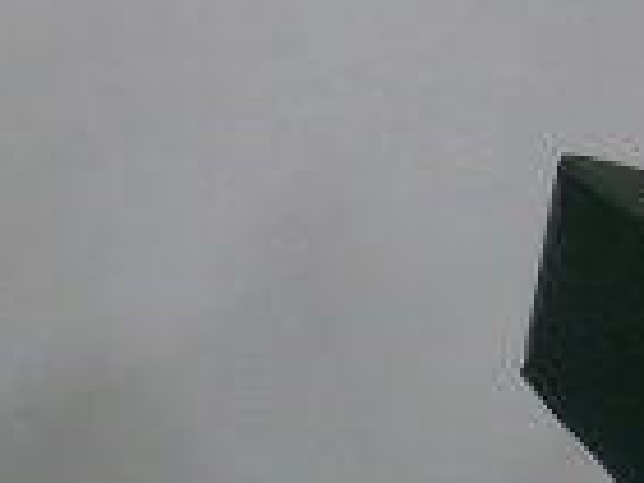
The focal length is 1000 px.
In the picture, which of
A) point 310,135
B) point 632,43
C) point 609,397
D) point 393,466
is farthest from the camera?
point 632,43

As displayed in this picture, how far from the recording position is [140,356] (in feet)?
0.47

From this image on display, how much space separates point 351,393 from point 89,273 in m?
0.04

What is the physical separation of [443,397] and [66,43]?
8.5 centimetres

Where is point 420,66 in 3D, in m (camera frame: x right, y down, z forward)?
(0.017, -0.031, 0.184)

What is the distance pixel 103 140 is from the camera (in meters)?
0.16

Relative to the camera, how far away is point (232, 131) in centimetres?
16.7

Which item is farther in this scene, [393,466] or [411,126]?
[411,126]

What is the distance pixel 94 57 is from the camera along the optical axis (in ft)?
0.55

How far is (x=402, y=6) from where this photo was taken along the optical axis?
19.1 cm

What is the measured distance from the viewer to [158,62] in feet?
0.56

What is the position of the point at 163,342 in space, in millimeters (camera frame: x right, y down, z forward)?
(-24, 15, 145)

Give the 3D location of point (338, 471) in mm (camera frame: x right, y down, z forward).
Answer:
(2, 32, 143)

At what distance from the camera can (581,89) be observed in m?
0.19

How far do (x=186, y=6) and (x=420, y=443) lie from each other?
0.281 ft

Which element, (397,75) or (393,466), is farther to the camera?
(397,75)

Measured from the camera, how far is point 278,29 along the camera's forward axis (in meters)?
0.18

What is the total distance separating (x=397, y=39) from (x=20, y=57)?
0.223 feet

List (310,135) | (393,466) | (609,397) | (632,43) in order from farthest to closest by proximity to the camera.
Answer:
(632,43) > (310,135) > (393,466) > (609,397)

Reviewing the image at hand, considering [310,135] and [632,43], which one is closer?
[310,135]

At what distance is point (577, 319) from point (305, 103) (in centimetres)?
8.0

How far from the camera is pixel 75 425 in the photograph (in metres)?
0.14
